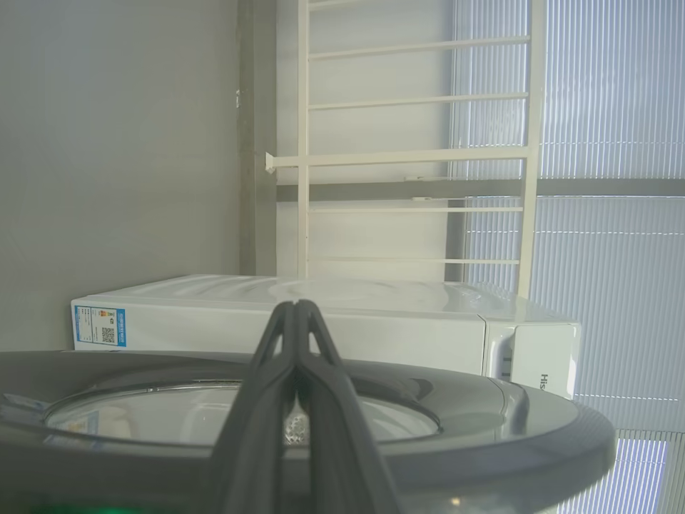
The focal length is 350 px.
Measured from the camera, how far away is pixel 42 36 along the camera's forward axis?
0.481 meters

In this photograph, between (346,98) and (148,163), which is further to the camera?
(346,98)

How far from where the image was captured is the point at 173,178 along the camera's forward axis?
821 mm

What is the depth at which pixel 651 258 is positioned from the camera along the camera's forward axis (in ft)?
3.896

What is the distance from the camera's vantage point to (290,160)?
1.206 m

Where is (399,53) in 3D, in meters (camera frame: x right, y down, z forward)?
(0.187, -0.672, 1.157)

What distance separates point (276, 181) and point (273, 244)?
9.16 inches

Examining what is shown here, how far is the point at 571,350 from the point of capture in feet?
1.494

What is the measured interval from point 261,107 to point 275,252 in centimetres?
51.2

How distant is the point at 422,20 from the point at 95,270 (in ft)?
3.931

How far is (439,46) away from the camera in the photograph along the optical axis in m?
1.122

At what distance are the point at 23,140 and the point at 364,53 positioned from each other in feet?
3.347

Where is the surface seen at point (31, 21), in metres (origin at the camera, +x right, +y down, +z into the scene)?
(-0.474, -0.362, 0.461)

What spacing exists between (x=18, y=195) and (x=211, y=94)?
2.203ft

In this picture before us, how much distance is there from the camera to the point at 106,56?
0.607 m

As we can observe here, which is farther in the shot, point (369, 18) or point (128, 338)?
point (369, 18)

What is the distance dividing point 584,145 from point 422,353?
1.079 metres

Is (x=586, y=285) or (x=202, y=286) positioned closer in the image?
(x=202, y=286)

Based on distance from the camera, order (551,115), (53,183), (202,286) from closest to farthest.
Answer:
(53,183) < (202,286) < (551,115)

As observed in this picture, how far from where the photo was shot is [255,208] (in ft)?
3.759

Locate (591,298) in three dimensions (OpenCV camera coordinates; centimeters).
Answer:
(80.8, 13.4, 122.0)

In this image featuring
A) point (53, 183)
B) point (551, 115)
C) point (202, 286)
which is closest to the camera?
point (53, 183)

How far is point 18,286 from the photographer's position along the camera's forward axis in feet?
1.517
